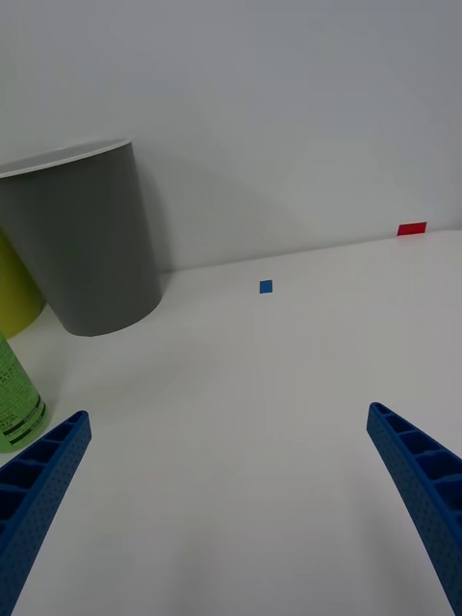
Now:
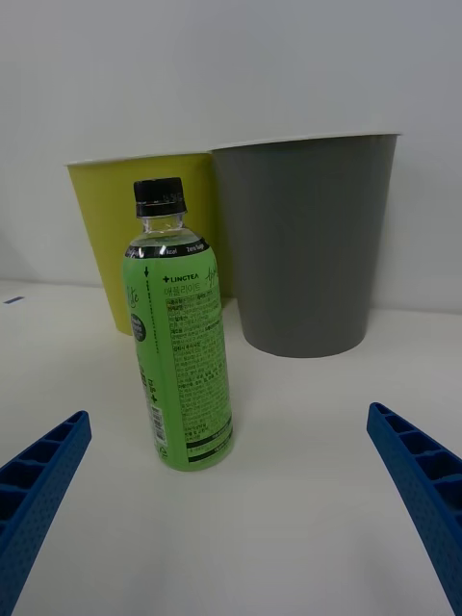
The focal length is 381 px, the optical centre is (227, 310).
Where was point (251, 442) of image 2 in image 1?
[64, 413]
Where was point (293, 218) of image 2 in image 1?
[60, 229]
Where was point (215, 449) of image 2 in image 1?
[30, 429]
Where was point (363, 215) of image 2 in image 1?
[120, 213]
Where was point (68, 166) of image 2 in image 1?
out of view
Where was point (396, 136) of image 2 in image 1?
[128, 144]
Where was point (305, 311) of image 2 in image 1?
[99, 297]
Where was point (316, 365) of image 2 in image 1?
[120, 336]
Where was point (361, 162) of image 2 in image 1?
[100, 174]
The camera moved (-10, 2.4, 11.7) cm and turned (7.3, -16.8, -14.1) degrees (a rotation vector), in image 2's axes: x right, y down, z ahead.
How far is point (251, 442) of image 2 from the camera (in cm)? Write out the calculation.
In image 1: (64, 413)
Lens distortion: small
Corrected for the turn = (64, 413) rotated by (-7.3, 16.8, 14.1) degrees = (156, 427)
Disparity in x = 156 - 251 = -95 px
Pixels from centre = 156 - 227 = -71 px
Depth = (focal length · move right - pixels from centre · move ahead) / disparity = (381 · (-10) - (-71) · 11.7) / (-95) = (-3810 - (-830.7)) / (-95) = -2979.3 / (-95) = 31.4 cm
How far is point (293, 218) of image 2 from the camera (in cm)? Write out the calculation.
In image 1: (60, 229)
Lens distortion: small
Corrected for the turn = (60, 229) rotated by (-7.3, 16.8, 14.1) degrees = (199, 261)
Disparity in x = 199 - 293 = -94 px
Pixels from centre = 199 - 227 = -28 px
Depth = (focal length · move right - pixels from centre · move ahead) / disparity = (381 · (-10) - (-28) · 11.7) / (-94) = (-3810 - (-327.6)) / (-94) = -3482.4 / (-94) = 37.0 cm
